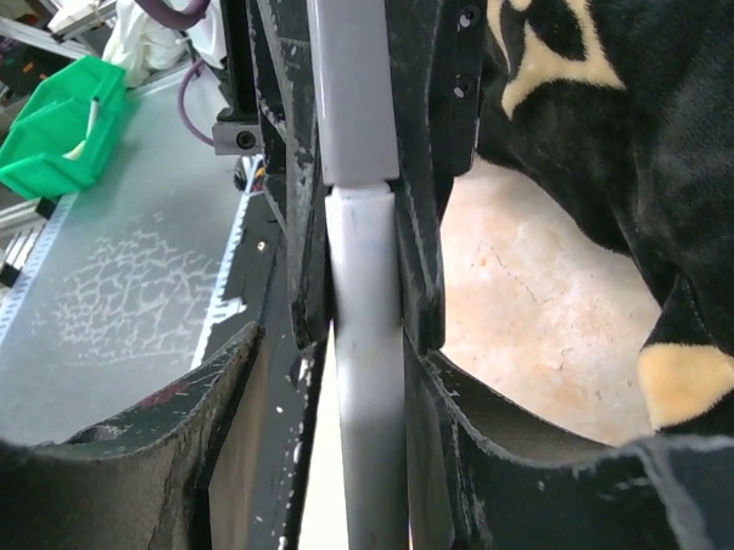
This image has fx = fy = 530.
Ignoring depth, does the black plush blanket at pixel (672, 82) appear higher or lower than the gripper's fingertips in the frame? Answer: Higher
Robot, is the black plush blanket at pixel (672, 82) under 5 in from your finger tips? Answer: No
